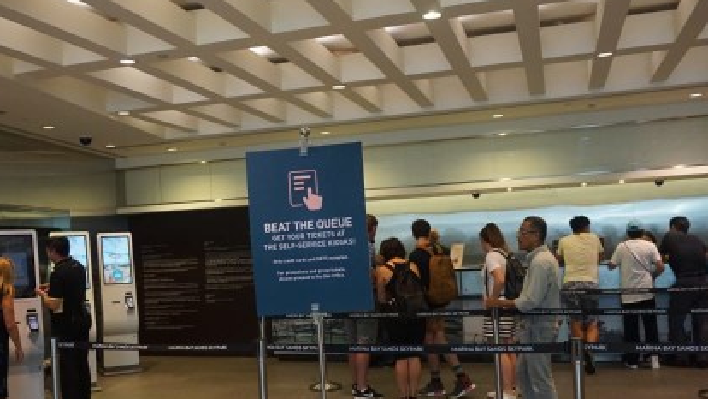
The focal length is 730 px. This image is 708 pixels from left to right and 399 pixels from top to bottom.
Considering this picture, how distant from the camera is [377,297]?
7.11m

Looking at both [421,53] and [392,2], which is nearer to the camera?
[392,2]

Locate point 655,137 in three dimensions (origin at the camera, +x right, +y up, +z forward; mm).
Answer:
(3556, 718, 8990)

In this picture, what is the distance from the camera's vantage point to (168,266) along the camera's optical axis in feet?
35.2

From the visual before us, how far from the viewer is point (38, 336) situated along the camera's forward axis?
6.82 m

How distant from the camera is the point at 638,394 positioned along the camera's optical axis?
694 centimetres

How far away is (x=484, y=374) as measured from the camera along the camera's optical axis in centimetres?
826

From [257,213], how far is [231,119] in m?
5.30

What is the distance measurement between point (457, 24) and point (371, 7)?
1.08 meters

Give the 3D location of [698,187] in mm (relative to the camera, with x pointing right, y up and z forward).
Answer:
(4496, 144, 9961)

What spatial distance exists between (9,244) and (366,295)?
4.51 m

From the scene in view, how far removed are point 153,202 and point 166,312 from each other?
1.65m

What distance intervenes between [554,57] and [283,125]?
355cm

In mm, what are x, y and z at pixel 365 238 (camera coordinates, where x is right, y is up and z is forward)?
(54, -202, 3723)

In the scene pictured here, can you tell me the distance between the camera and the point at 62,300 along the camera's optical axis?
6.55 meters

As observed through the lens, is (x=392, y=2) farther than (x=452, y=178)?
No

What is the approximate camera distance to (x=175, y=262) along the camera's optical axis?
10.7m

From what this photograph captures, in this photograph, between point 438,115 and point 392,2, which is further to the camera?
point 438,115

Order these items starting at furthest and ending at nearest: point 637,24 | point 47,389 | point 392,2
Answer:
1. point 47,389
2. point 637,24
3. point 392,2

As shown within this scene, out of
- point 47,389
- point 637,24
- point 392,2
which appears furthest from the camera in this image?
point 47,389

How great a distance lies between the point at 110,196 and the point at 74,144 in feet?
4.24

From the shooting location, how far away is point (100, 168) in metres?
10.3

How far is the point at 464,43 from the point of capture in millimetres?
6502
